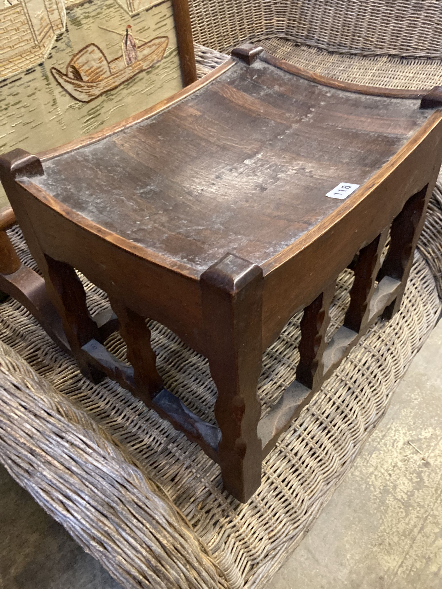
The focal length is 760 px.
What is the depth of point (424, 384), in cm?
117.5
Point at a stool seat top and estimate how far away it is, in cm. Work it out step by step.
Position in the image: (233, 165)
Edge pixels: (65, 204), (427, 118)
Span in pixels = sqrt((427 - 65)^2 + (204 - 118)^2) = 372 px
Actual span: about 38.0 cm
Distance = focal length * actual span / span in pixels = 760 * 38.0 / 372 = 77.6 cm
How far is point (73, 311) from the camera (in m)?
0.825
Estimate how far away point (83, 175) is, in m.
0.755
